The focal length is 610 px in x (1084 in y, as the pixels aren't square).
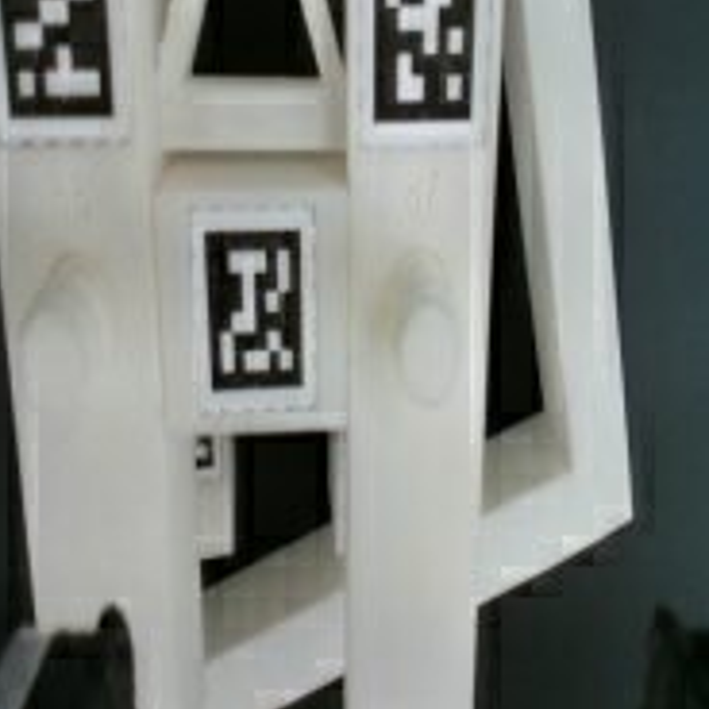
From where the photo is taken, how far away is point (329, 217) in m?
0.126

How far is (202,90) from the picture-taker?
0.128 m

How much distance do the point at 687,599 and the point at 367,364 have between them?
20.5cm

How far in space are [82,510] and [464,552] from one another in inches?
3.35

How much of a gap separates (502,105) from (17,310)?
16.0 centimetres

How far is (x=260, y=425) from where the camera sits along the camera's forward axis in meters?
0.134

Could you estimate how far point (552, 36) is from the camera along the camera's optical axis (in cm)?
19.0

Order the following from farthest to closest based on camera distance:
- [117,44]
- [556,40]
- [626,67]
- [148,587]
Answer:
1. [626,67]
2. [556,40]
3. [148,587]
4. [117,44]

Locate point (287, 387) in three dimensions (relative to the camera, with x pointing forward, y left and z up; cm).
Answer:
(13.3, 1.5, -0.4)

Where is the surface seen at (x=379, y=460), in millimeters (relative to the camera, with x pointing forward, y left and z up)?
(135, -6, -13)

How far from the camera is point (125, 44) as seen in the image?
117 mm

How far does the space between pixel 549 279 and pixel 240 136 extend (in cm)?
12.3

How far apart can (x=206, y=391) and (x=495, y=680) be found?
0.598 ft

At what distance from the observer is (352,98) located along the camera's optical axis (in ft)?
0.400

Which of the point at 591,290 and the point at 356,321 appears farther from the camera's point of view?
the point at 591,290

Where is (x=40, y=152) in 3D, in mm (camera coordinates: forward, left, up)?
(119, 61, 22)

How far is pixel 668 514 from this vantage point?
0.848ft

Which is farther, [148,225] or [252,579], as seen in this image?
[252,579]

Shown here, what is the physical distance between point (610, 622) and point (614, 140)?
0.118m

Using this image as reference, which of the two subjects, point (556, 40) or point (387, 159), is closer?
point (387, 159)

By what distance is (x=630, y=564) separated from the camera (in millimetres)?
262

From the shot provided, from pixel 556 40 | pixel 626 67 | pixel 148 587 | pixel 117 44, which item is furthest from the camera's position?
pixel 626 67

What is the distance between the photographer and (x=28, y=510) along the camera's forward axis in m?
0.133
